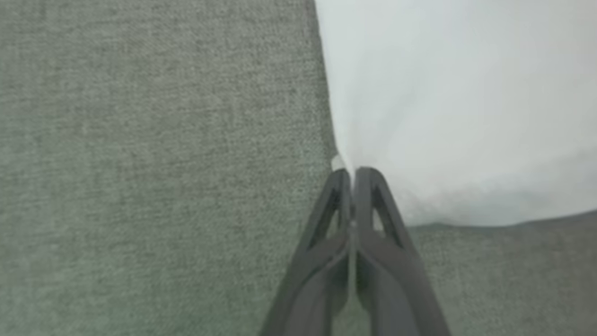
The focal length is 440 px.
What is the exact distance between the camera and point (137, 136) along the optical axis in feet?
0.374

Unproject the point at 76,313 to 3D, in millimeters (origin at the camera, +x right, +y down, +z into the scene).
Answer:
(-51, 34, 104)

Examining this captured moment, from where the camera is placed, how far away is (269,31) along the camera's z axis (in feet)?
0.400

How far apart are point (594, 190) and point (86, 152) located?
134 millimetres

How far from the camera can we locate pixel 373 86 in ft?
0.381

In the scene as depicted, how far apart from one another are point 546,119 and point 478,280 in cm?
4.8

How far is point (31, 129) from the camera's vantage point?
0.374 ft

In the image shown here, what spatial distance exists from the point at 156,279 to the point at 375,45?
83 mm

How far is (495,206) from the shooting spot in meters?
0.109

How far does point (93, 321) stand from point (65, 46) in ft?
0.234

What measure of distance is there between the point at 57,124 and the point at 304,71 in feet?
0.211

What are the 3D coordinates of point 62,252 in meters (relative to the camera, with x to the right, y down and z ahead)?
(-0.056, 0.020, 0.107)

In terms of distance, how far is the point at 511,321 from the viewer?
4.07 inches

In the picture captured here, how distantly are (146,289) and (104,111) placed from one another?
0.046 meters

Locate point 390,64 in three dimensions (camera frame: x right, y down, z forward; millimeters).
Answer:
(25, -29, 118)

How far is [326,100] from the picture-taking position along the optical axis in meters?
0.118

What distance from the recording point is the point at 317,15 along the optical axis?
125 mm

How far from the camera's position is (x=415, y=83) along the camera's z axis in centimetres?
11.6
